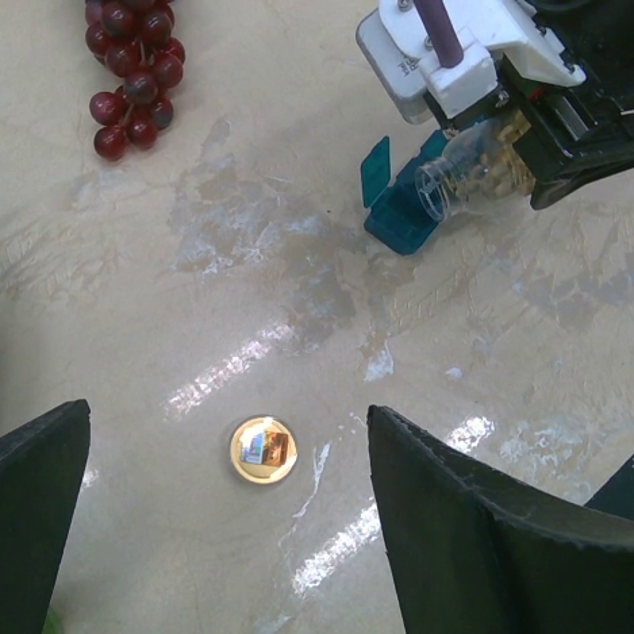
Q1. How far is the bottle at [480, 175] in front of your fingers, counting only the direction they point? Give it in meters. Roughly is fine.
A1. 0.19 meters.

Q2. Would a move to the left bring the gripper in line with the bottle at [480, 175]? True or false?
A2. False.

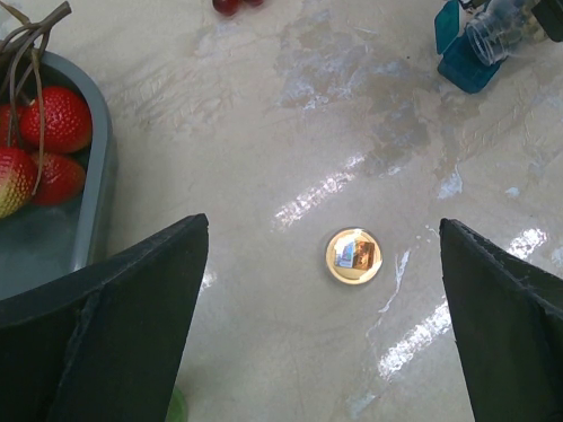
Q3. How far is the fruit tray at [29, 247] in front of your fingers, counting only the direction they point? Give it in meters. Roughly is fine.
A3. 0.07 meters.

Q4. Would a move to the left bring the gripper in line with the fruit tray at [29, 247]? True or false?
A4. True.

